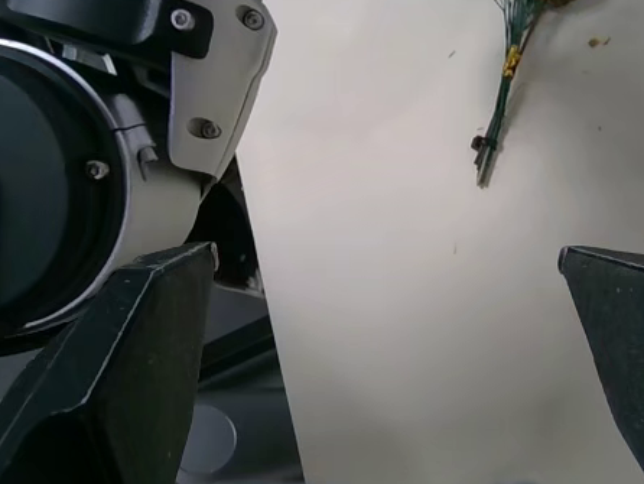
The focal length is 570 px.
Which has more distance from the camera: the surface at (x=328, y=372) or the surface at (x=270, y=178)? The surface at (x=270, y=178).
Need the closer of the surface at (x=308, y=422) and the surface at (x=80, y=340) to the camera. The surface at (x=80, y=340).
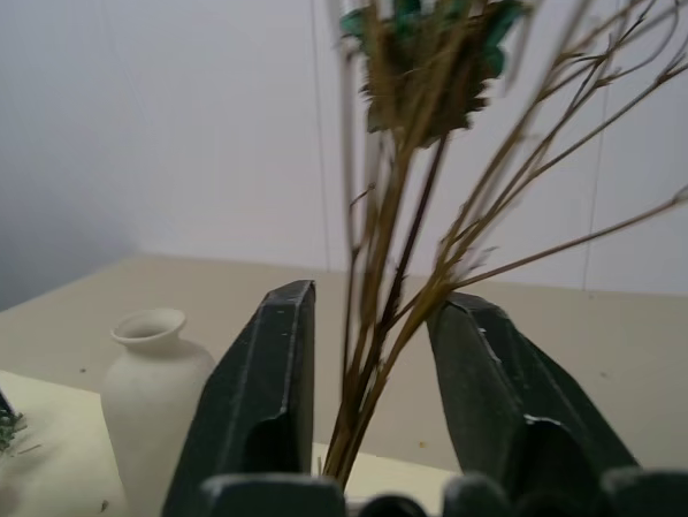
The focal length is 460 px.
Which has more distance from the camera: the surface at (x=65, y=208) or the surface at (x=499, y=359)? The surface at (x=65, y=208).
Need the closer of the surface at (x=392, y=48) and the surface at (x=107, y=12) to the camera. The surface at (x=392, y=48).
